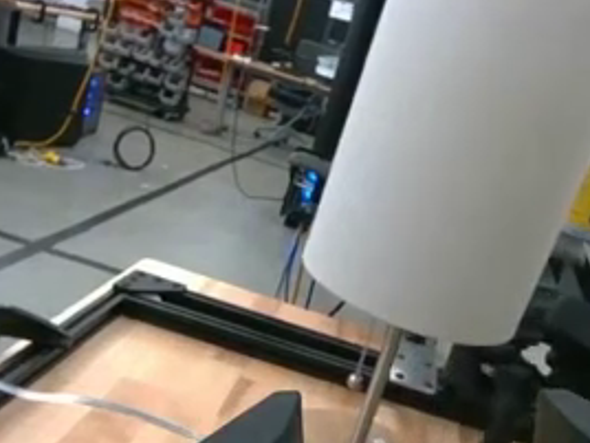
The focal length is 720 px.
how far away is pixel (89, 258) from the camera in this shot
292 centimeters or so.
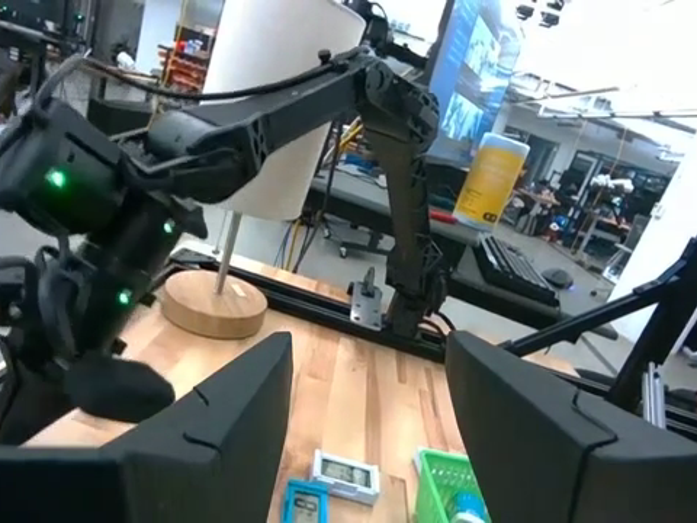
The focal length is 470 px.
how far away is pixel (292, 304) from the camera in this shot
71 centimeters or so.
